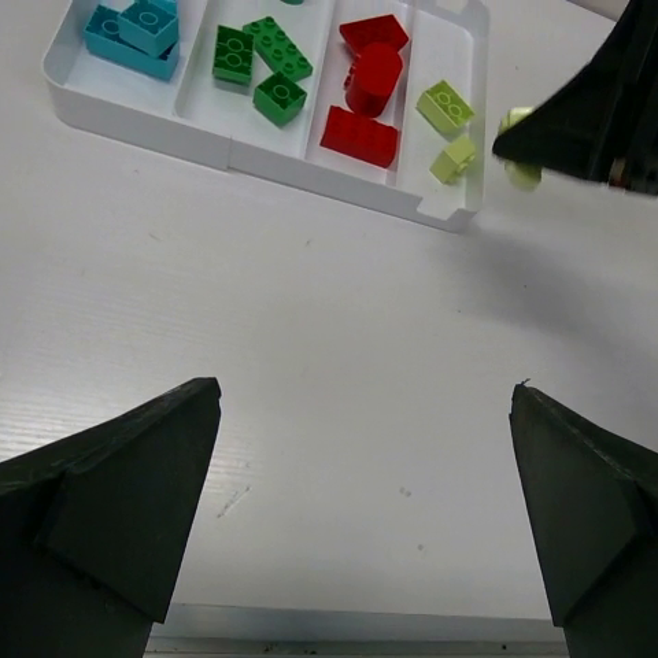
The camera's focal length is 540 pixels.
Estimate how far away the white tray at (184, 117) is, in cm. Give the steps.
Actual span ≈ 36.6 cm
Opposite edges: (58, 115), (484, 115)
Span in the image = 484 − 58 = 426 px
Depth = focal length × actual span ÷ span in the image = 540 × 36.6 ÷ 426 = 46.4 cm
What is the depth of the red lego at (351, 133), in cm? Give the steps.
Actual span ≈ 6.3 cm
Opposite edges: (327, 125), (396, 150)
Span in the image = √((396 − 327)² + (150 − 125)²) = 73 px
Depth = focal length × actual span ÷ span in the image = 540 × 6.3 ÷ 73 = 46.6 cm
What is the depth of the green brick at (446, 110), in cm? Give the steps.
Actual span ≈ 4.8 cm
Opposite edges: (428, 90), (461, 127)
Span in the image = √((461 − 428)² + (127 − 90)²) = 50 px
Depth = focal length × actual span ÷ span in the image = 540 × 4.8 ÷ 50 = 51.8 cm
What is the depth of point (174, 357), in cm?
37.9
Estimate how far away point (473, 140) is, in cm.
52.0
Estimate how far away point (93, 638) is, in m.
0.089
